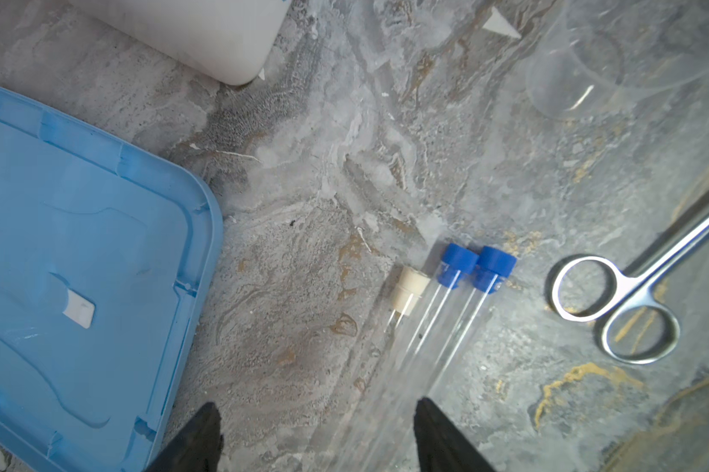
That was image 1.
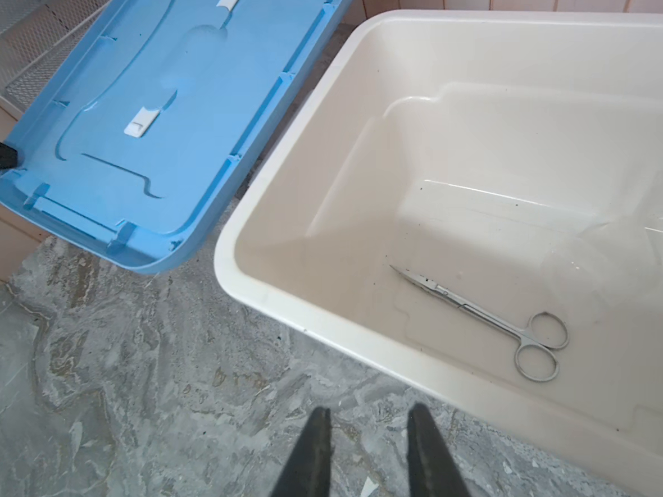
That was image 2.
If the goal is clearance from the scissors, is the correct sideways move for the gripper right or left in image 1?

Left.

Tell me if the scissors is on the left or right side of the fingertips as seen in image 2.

Right.

